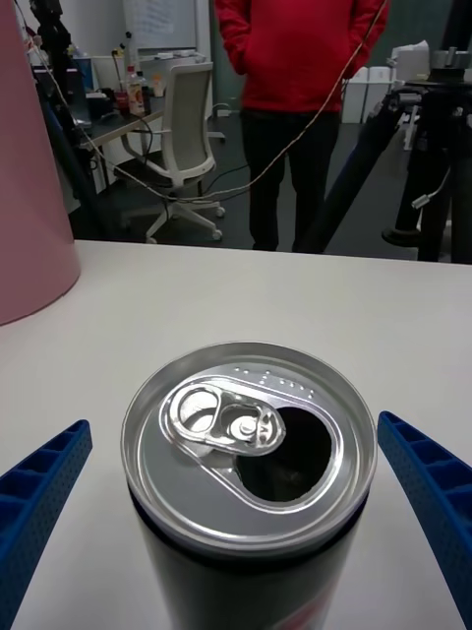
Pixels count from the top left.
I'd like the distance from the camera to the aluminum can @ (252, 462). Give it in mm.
76 millimeters
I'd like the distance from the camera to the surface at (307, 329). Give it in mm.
276 millimeters
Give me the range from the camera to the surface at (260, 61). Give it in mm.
1392 millimeters
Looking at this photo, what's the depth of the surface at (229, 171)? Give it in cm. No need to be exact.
342 centimeters
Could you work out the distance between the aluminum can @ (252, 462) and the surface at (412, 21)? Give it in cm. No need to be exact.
650 centimeters
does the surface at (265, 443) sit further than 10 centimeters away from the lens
no
